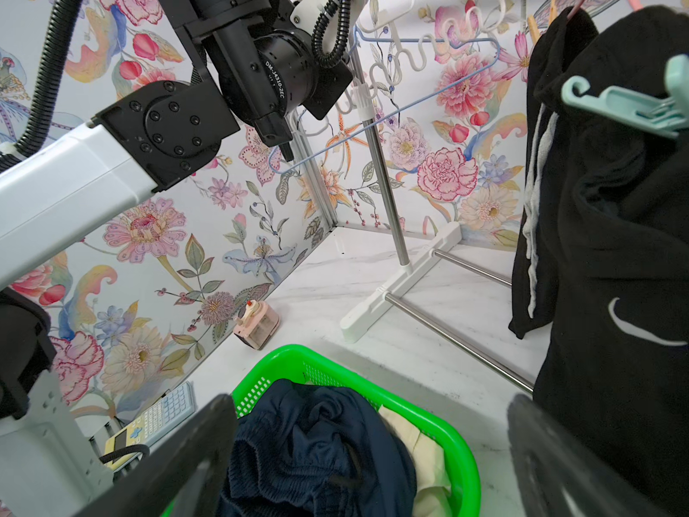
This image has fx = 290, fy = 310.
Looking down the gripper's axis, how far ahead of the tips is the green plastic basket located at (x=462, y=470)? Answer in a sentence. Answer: Along the gripper's pointing direction, the green plastic basket located at (x=462, y=470) lies ahead of the fingertips by 116 millimetres.
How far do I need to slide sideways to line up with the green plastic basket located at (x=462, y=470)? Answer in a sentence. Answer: To line the gripper up with the green plastic basket located at (x=462, y=470), it needs to move 98 millimetres right.
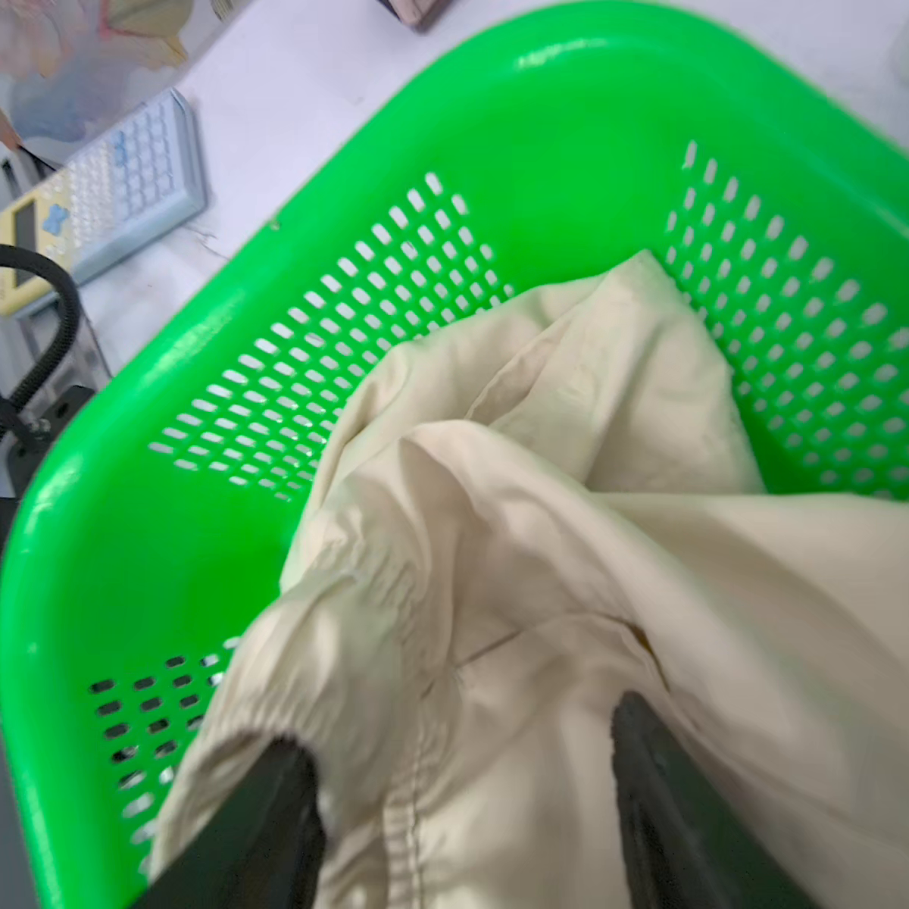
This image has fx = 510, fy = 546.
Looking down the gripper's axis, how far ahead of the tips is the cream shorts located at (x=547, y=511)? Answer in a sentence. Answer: Along the gripper's pointing direction, the cream shorts located at (x=547, y=511) lie ahead of the fingertips by 32 millimetres.
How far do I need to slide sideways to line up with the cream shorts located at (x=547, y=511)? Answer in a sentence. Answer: To line the gripper up with the cream shorts located at (x=547, y=511), it needs to move 16 millimetres right.
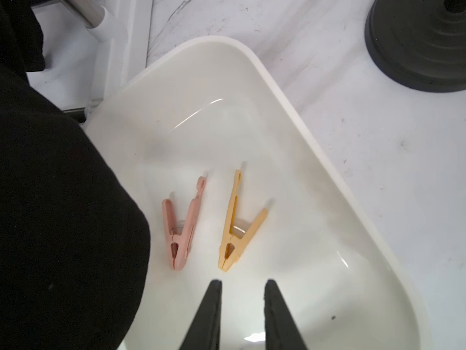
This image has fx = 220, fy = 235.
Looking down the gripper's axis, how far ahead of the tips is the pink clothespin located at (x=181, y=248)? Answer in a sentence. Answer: Along the gripper's pointing direction, the pink clothespin located at (x=181, y=248) lies ahead of the fingertips by 79 millimetres.
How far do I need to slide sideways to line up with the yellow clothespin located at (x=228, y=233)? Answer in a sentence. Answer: To line the gripper up with the yellow clothespin located at (x=228, y=233), it needs to move 12 millimetres left.
